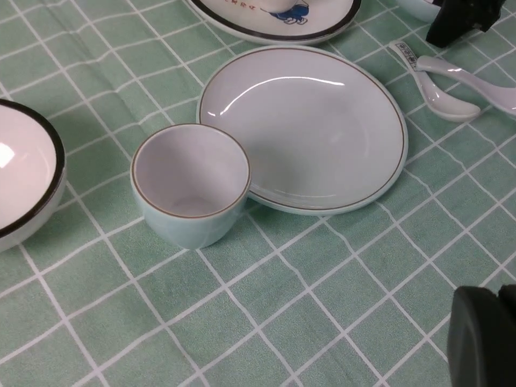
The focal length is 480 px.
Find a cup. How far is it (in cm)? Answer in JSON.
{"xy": [191, 170], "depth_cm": 35.3}
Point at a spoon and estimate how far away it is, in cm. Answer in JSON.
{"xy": [456, 110], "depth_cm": 45.2}
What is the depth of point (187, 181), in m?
0.36
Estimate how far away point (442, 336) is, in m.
0.35
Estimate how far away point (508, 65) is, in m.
0.53
